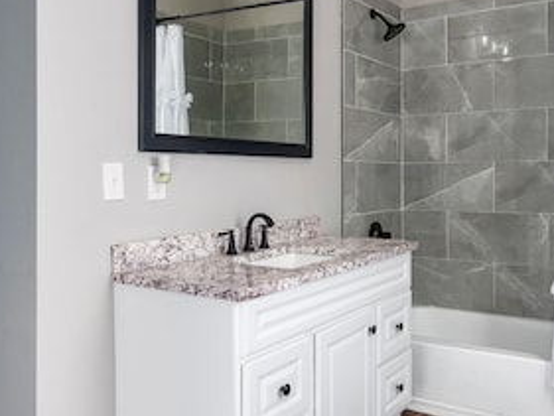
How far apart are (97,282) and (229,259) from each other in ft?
1.57

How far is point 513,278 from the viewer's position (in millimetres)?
3307

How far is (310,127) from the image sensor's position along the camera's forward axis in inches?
112

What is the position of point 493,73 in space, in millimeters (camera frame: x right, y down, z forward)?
(1231, -760, 3307)

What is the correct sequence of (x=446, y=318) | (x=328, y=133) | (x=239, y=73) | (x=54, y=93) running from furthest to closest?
(x=446, y=318) > (x=328, y=133) > (x=239, y=73) > (x=54, y=93)

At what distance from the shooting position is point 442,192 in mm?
3533

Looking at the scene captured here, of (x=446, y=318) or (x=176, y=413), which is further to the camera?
(x=446, y=318)

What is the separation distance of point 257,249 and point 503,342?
170 centimetres

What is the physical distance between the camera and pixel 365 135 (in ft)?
10.7

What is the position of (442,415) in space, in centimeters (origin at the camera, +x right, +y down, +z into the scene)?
(77, 94, 278)

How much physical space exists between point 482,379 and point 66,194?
191cm

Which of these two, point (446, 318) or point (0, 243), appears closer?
point (0, 243)

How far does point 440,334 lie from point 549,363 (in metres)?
1.04

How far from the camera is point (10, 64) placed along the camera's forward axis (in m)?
1.83

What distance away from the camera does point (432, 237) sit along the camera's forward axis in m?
3.59

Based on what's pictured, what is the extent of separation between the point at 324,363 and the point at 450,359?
3.11 ft

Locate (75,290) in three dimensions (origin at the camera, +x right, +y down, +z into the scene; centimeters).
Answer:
(-59, 24, 190)

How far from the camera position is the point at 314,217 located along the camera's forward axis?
2.89 m

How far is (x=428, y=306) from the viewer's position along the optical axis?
3608 millimetres

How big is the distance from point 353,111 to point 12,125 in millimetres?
1794

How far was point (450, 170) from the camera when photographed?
350 centimetres

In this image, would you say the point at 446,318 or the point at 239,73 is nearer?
the point at 239,73

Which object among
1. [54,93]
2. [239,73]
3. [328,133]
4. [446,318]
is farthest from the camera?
[446,318]
